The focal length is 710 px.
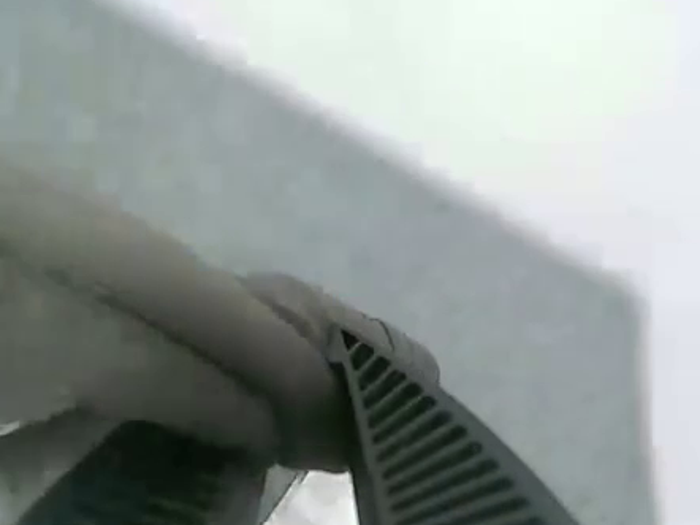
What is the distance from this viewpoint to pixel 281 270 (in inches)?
17.95

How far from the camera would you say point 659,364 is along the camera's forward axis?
58.7 cm

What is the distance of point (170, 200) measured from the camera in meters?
0.434

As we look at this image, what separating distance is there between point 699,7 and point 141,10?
1.173ft

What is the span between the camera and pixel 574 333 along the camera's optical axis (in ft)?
1.882

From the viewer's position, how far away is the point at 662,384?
0.582 meters

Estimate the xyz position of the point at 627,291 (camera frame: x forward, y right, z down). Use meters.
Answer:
(0.619, 0.241, 0.025)

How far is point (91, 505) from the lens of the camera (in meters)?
0.087

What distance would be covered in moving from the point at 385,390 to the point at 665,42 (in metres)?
0.418

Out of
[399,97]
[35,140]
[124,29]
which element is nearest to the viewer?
[35,140]

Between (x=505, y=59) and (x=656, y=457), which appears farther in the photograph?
(x=656, y=457)

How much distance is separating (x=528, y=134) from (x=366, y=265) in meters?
0.160

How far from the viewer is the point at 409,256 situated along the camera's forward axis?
0.519 meters

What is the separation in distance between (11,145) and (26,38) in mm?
75

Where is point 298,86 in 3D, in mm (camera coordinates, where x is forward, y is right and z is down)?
(525, -38, -131)

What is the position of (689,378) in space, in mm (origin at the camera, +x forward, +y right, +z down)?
(565, 267, 90)

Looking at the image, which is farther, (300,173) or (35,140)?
(300,173)

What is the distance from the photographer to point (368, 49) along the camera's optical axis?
502 mm

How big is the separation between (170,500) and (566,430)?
0.477 meters

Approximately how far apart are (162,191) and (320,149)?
0.419ft

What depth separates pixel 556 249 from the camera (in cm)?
60.7

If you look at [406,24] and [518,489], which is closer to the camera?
[518,489]

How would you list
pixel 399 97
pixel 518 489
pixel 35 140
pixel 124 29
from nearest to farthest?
pixel 518 489 < pixel 35 140 < pixel 124 29 < pixel 399 97
